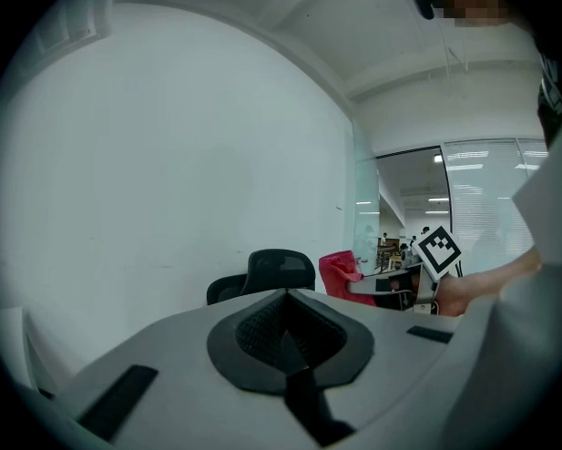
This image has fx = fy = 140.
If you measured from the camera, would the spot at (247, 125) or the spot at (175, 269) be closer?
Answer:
the spot at (175, 269)
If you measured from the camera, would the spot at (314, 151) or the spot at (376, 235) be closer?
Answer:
the spot at (314, 151)
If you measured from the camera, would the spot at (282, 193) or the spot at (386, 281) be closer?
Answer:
the spot at (386, 281)
